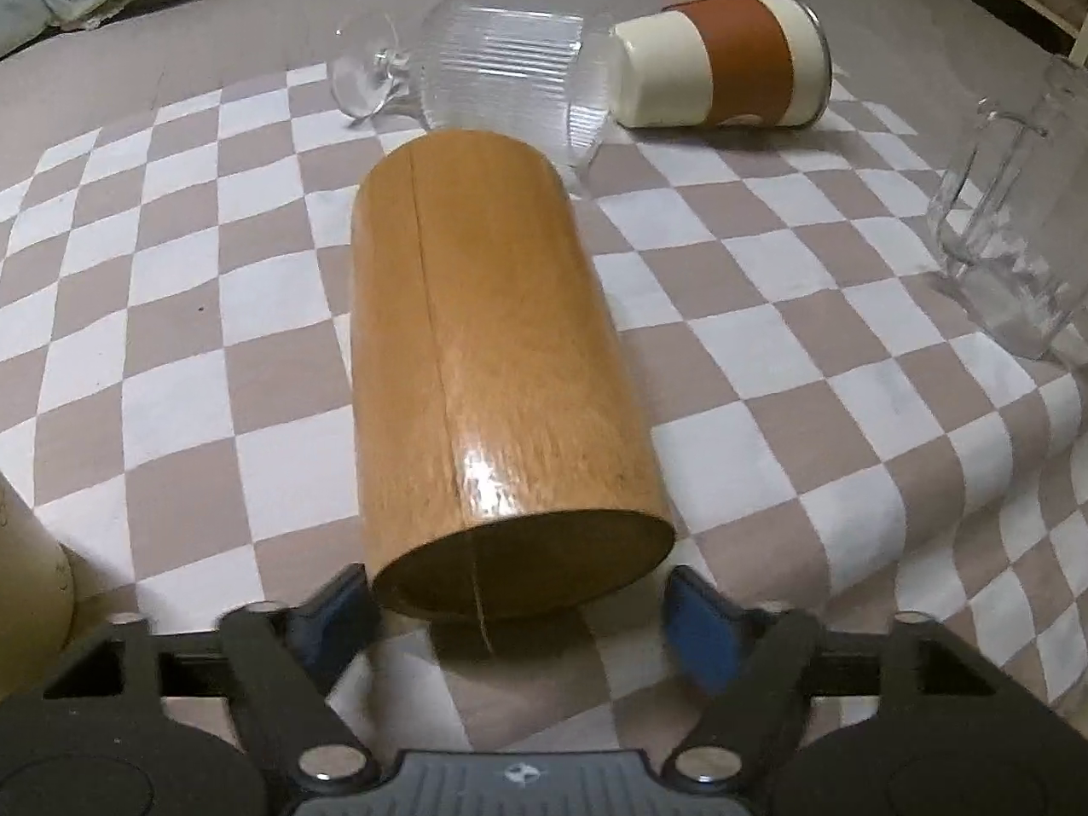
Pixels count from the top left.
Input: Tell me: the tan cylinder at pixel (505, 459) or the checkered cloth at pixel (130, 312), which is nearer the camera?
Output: the tan cylinder
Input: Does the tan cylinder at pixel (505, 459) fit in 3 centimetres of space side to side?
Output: no
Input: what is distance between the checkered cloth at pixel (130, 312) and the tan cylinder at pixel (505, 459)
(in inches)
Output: approximately 7.1 inches
